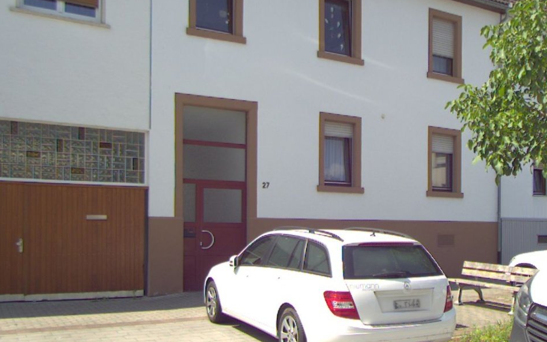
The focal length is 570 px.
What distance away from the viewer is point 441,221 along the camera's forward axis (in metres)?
15.0

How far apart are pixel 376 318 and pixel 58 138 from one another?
26.0 ft

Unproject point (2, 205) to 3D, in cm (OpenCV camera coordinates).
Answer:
(-484, 62, 1075)

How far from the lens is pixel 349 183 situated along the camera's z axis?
13769 mm

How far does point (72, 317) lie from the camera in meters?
8.71

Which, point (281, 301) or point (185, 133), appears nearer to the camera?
point (281, 301)

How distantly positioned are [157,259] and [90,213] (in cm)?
155

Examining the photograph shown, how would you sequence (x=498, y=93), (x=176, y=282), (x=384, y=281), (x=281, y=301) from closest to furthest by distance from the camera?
1. (x=384, y=281)
2. (x=281, y=301)
3. (x=498, y=93)
4. (x=176, y=282)

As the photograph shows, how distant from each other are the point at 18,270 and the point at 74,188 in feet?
5.72

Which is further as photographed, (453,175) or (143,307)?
(453,175)

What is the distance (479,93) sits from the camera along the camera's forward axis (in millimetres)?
8143

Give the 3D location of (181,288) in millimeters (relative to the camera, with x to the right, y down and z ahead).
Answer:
(-1887, 2336, 11821)

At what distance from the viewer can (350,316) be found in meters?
5.47

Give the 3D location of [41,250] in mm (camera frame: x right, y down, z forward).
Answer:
(-4285, 1433, 10985)

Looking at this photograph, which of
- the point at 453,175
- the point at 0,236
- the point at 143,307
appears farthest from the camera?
the point at 453,175

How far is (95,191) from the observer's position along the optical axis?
11454 millimetres

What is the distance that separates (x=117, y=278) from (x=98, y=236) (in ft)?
2.89

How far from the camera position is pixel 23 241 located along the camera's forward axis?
1086 cm

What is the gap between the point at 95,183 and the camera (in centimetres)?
1146

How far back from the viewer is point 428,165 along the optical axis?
51.3 ft

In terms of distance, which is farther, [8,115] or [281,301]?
[8,115]

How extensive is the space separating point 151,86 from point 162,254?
325 centimetres

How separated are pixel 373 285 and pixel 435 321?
0.83 m
